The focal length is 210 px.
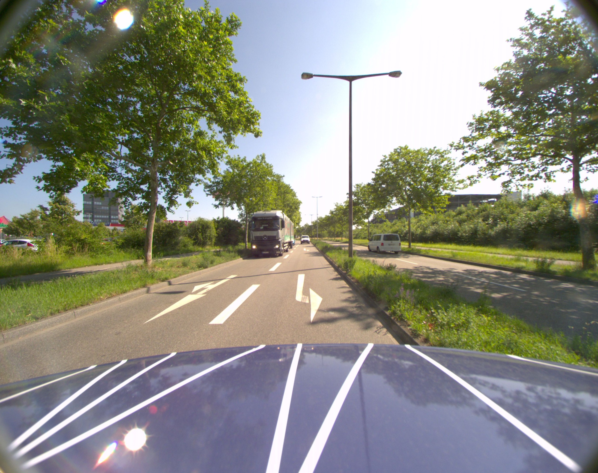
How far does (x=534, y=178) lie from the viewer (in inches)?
429

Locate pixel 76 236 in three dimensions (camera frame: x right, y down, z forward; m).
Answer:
(-14.37, -0.15, 13.52)

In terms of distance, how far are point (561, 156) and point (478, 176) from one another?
3.21m

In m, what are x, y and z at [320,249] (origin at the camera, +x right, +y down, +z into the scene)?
(2.32, 1.16, 23.85)

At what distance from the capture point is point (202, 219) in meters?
26.8

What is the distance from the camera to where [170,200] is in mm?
11003

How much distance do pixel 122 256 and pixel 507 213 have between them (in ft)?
131

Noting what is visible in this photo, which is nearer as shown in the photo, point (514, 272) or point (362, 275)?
point (362, 275)

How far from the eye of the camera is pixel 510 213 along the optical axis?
25256 millimetres

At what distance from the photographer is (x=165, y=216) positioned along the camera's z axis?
11.2 m

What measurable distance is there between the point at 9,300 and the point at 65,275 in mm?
6947

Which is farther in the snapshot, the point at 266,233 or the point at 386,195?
the point at 386,195

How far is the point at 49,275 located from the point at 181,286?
8203 millimetres

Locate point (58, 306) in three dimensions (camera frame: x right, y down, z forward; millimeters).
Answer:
(-5170, 1453, 4495)

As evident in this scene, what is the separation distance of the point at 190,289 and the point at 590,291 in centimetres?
1306

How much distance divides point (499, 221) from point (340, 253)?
25.7m

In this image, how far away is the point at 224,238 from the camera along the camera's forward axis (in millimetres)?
35698

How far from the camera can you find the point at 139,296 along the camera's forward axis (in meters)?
5.89

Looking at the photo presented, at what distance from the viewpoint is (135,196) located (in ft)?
34.8

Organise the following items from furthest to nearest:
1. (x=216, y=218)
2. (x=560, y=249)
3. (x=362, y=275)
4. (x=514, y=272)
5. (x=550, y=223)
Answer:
(x=216, y=218) > (x=550, y=223) > (x=560, y=249) > (x=514, y=272) > (x=362, y=275)

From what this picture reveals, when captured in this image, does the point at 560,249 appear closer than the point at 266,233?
No

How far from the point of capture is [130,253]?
16895mm

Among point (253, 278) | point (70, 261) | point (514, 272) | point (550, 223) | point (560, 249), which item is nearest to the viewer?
point (253, 278)
